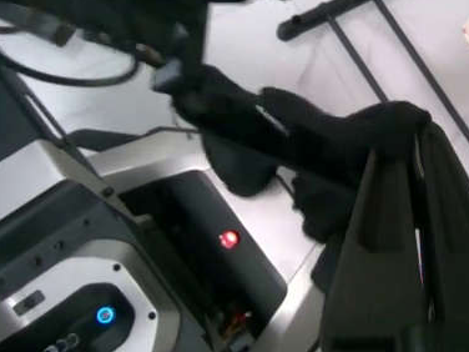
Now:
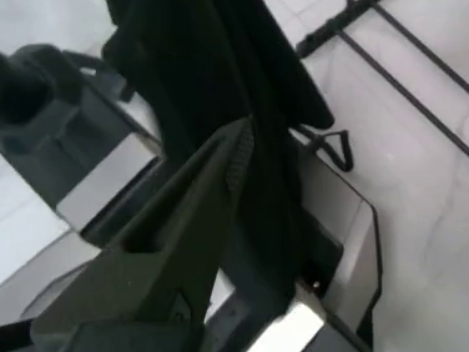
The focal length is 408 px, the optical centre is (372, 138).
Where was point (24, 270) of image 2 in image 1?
out of view
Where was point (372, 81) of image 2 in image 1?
[355, 85]
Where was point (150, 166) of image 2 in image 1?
[58, 186]
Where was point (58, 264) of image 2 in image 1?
out of view
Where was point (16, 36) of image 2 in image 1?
out of view
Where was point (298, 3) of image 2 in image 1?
out of view
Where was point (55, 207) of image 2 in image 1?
out of view
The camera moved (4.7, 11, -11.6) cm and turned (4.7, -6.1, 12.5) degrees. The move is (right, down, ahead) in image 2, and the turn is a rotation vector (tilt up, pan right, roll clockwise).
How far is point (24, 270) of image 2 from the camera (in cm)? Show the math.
Same point in image 1: out of view, so can't triangulate
Depth ≈ 69.1 cm
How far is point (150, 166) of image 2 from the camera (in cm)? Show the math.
Same point in image 1: (58, 186)
Lens distortion: too large to triangulate
Depth ≈ 55.4 cm
